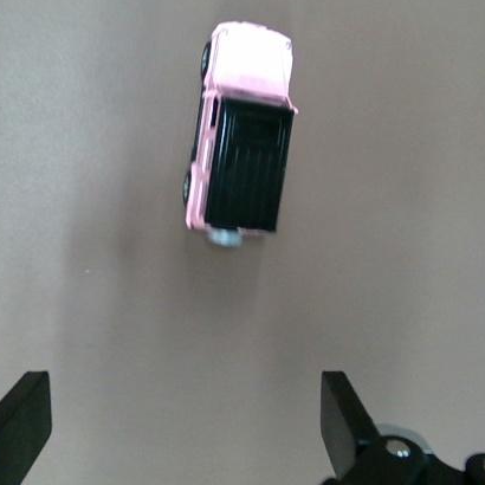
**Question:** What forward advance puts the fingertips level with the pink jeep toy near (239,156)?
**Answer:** 8.7 cm

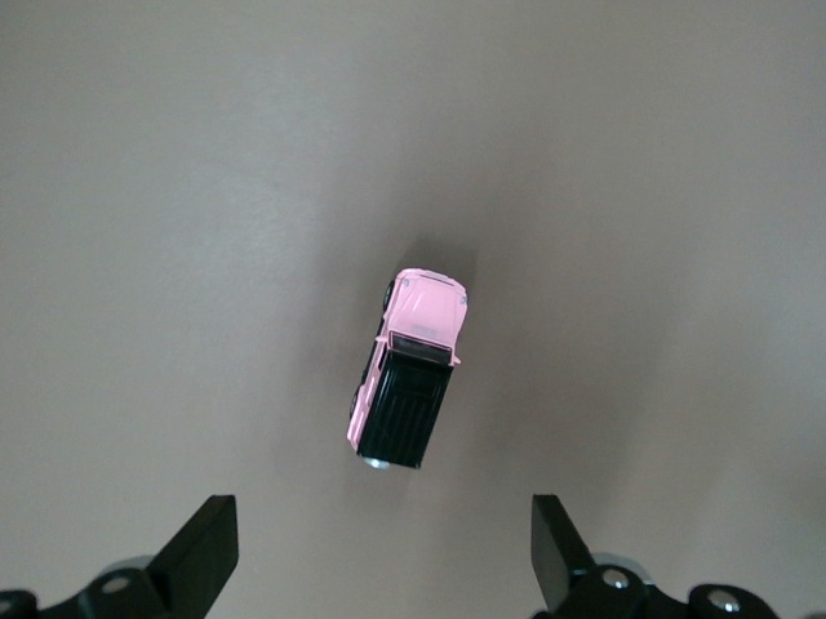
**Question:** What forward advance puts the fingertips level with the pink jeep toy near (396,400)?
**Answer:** 14.7 cm

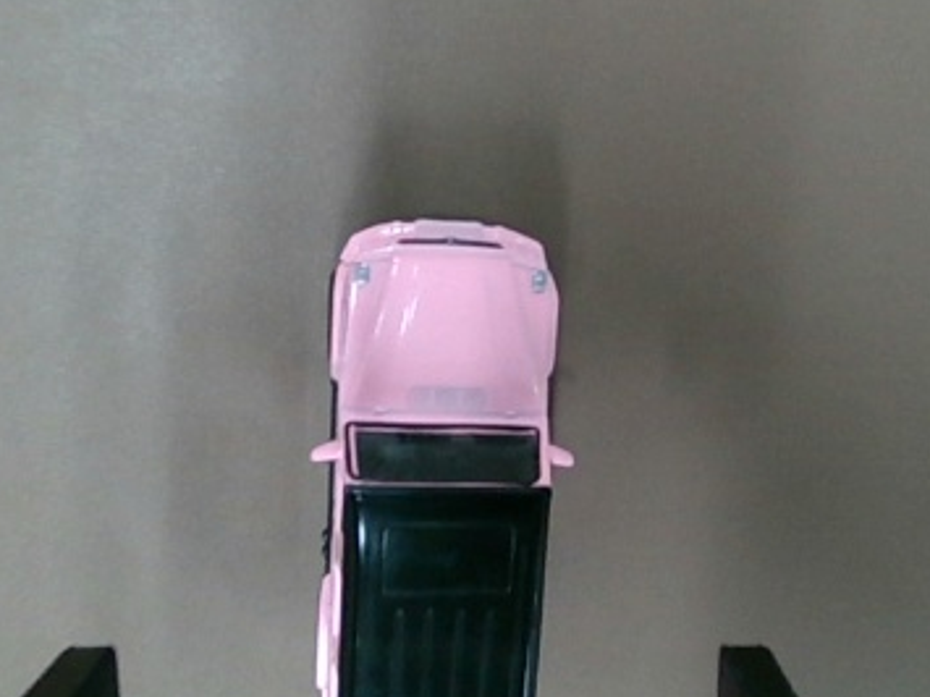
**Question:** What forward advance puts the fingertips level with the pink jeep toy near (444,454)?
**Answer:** 5.2 cm

